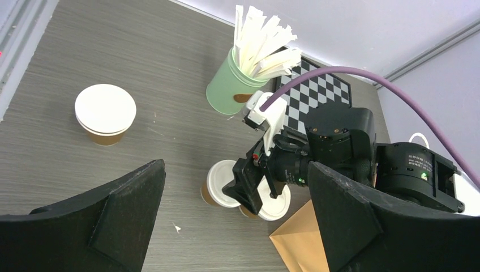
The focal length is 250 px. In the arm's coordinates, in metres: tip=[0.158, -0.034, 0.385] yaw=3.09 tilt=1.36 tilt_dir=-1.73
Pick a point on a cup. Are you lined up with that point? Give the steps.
Cup: at (230, 83)
Going straight down, the gripper lands at: (146, 228)
Offset right in the picture ≈ 0.111 m
Offset up in the picture ≈ 0.292 m
Picture right, in the arm's axes = (cos(yaw), sin(yaw)) = (cos(3.09), sin(3.09)) = (-0.999, 0.052)
Picture up, in the arm's axes = (-sin(yaw), cos(yaw)) = (-0.052, -0.999)
Move = offset right × picture right + offset up × picture up = 0.111 × (-0.999, 0.052) + 0.292 × (-0.052, -0.999) = (-0.126, -0.286) m
Goal = tip + move = (0.158, -0.034) + (-0.126, -0.286) = (0.032, -0.320) m
Length of the move = √((-0.126)² + (-0.286)²) = 0.313 m
Lined up (within 0.02 m)? 0.313 ≥ 0.02, so no
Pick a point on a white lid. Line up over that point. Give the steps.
White lid: at (105, 107)
Going straight down, the gripper lands at: (146, 228)
Offset right in the picture ≈ -0.107 m
Offset up in the picture ≈ 0.169 m
Picture right, in the arm's axes = (cos(yaw), sin(yaw)) = (cos(3.09), sin(3.09)) = (-0.999, 0.052)
Picture up, in the arm's axes = (-sin(yaw), cos(yaw)) = (-0.052, -0.999)
Move = offset right × picture right + offset up × picture up = -0.107 × (-0.999, 0.052) + 0.169 × (-0.052, -0.999) = (0.098, -0.174) m
Goal = tip + move = (0.158, -0.034) + (0.098, -0.174) = (0.256, -0.208) m
Length of the move = √(0.098² + (-0.174)²) = 0.200 m
Lined up to begin with (within 0.02 m)? 0.200 ≥ 0.02, so no
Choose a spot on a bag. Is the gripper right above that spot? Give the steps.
Bag: at (295, 238)
Going straight down, the gripper lands at: (146, 228)
Offset right in the picture ≈ 0.274 m
Offset up in the picture ≈ -0.012 m
Picture right, in the arm's axes = (cos(yaw), sin(yaw)) = (cos(3.09), sin(3.09)) = (-0.999, 0.052)
Picture up, in the arm's axes = (-sin(yaw), cos(yaw)) = (-0.052, -0.999)
Move = offset right × picture right + offset up × picture up = 0.274 × (-0.999, 0.052) + (-0.012) × (-0.052, -0.999) = (-0.273, 0.026) m
Goal = tip + move = (0.158, -0.034) + (-0.273, 0.026) = (-0.115, -0.008) m
Length of the move = √((-0.273)² + 0.026²) = 0.274 m
Lined up (within 0.02 m)? 0.274 ≥ 0.02, so no
